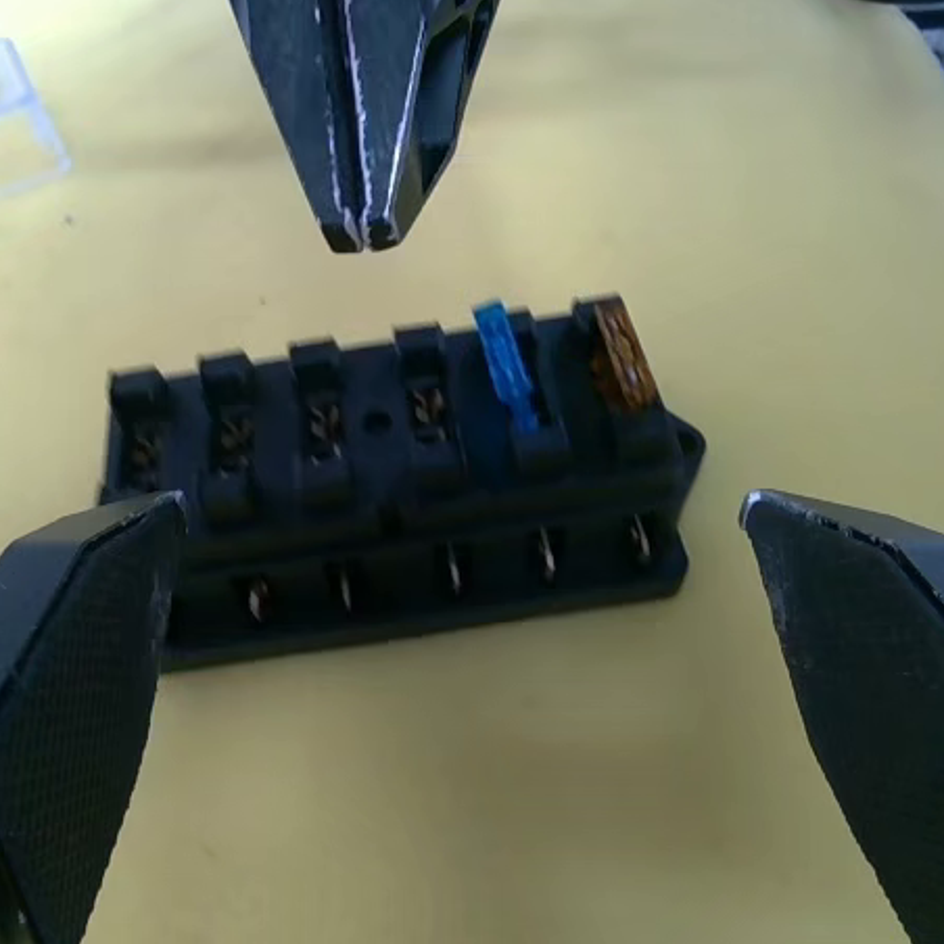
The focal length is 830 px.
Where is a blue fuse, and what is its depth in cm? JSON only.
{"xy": [506, 370], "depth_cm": 12.9}
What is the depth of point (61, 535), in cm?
7.9
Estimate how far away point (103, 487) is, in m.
0.131
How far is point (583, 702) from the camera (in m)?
0.131
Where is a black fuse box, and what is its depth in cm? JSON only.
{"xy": [372, 498], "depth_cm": 12.4}
